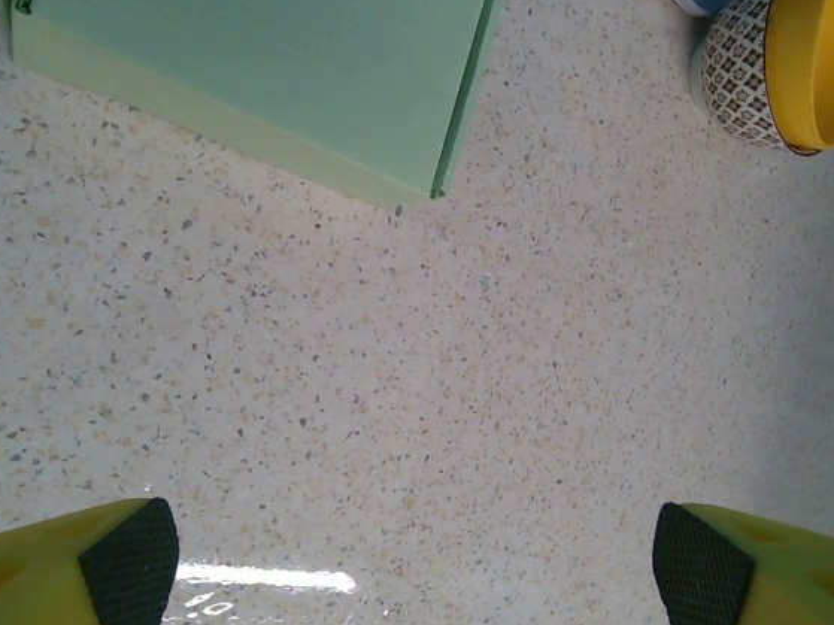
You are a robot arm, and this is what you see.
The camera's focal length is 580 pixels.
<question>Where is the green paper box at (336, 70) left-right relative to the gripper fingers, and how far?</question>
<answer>1.1 inches left.</answer>
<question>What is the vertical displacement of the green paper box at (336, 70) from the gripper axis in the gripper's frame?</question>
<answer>2.3 inches up.</answer>
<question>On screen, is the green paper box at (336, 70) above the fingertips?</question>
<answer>Yes.</answer>
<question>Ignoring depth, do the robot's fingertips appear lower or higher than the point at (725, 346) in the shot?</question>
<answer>Lower.</answer>
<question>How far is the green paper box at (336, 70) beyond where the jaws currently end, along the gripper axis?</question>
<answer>6.0 inches.</answer>
